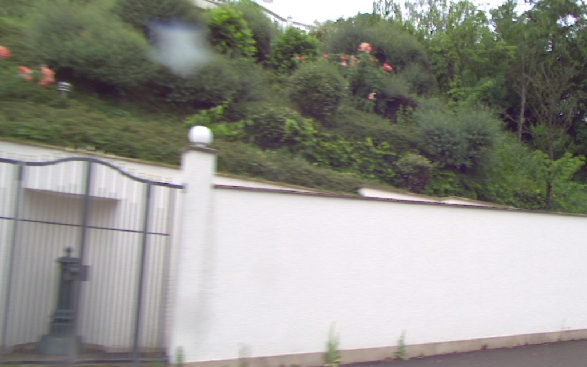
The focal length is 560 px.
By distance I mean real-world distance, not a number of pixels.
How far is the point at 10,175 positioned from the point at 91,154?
0.85 meters

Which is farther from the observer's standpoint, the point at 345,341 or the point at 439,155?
the point at 439,155

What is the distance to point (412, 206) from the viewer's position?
855cm

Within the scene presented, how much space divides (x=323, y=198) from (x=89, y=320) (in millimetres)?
3815

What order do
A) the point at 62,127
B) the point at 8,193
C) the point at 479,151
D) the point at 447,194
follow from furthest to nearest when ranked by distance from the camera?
the point at 479,151, the point at 447,194, the point at 62,127, the point at 8,193

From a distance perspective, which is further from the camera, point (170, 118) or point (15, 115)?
point (170, 118)

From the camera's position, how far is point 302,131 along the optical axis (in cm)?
1157

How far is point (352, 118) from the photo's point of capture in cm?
1328

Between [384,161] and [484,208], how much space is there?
4.27 metres

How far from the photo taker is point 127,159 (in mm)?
8490

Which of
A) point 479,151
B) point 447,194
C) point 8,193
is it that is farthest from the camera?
point 479,151

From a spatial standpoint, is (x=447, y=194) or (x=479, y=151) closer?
(x=447, y=194)

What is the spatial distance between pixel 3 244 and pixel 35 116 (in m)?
2.55

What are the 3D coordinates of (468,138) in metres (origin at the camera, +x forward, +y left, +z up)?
(13.13, -4.16, 1.02)

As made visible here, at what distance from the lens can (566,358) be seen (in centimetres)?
766

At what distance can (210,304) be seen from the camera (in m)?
7.04

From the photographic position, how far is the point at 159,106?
38.0ft

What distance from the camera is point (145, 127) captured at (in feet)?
30.1

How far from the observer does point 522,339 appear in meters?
9.29

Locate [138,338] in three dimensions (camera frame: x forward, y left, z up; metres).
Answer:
(8.22, 2.23, -2.16)

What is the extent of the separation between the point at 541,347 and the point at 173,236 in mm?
5910

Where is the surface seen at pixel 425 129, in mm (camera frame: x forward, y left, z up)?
(13435, -3172, 1247)

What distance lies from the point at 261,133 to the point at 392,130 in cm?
343
